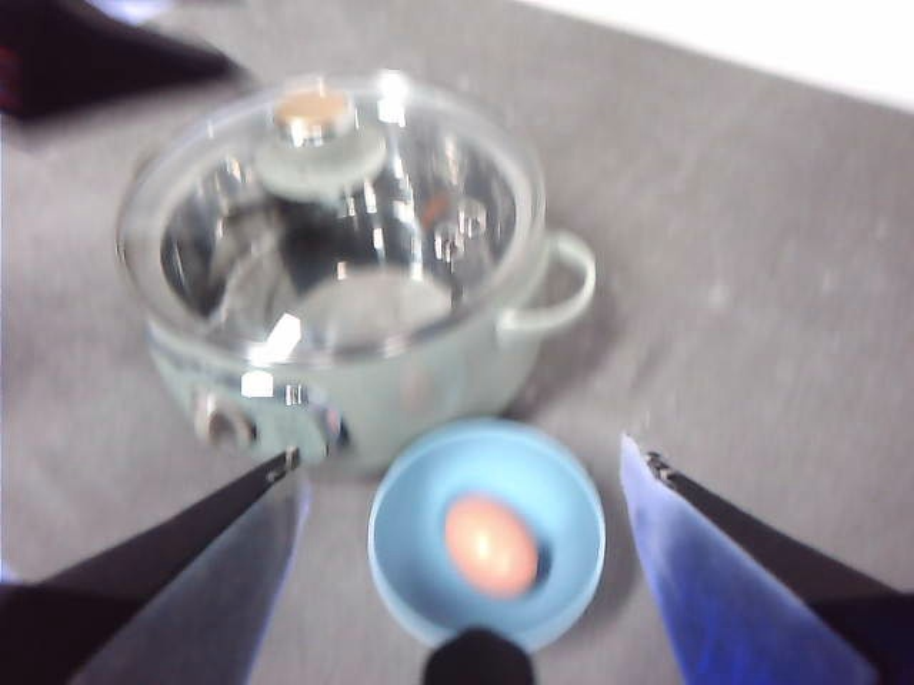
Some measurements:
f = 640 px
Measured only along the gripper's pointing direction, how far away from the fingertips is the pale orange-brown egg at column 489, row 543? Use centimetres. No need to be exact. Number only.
17
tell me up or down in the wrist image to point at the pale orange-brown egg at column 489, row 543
down
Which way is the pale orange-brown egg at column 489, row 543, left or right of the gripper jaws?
right
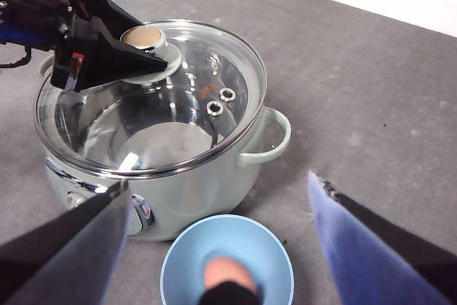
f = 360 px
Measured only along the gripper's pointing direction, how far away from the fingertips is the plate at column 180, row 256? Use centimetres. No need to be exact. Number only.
17
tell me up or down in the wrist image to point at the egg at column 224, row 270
down
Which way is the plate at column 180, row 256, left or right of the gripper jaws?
left
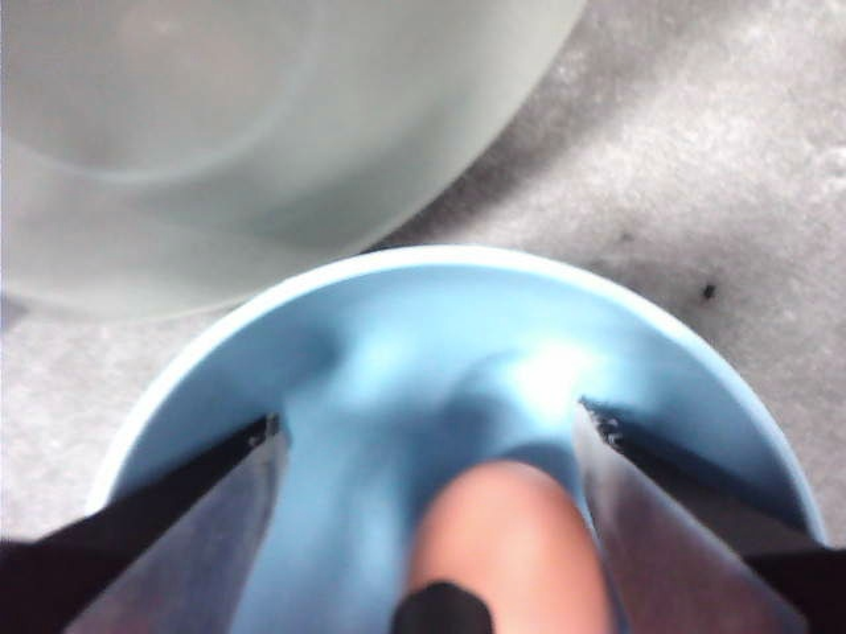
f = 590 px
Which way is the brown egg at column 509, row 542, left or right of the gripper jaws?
right
